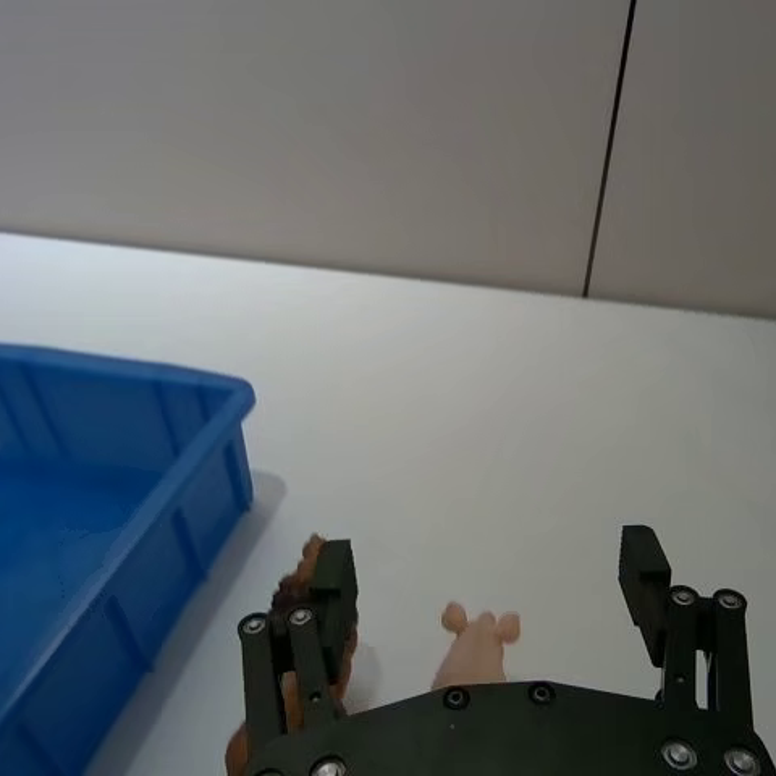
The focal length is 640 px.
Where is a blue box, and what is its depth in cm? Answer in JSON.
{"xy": [104, 485], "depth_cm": 34.6}
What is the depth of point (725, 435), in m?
0.419
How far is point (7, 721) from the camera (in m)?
0.185
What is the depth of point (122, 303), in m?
0.510
